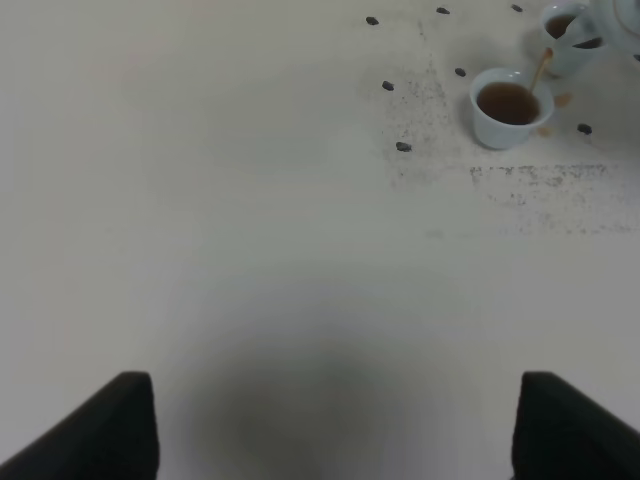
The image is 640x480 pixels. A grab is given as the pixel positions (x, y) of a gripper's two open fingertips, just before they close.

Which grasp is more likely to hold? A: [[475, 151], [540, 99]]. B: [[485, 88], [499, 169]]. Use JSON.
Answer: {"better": "B", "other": "blocked"}

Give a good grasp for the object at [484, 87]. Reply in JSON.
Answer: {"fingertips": [[468, 82], [553, 159]]}

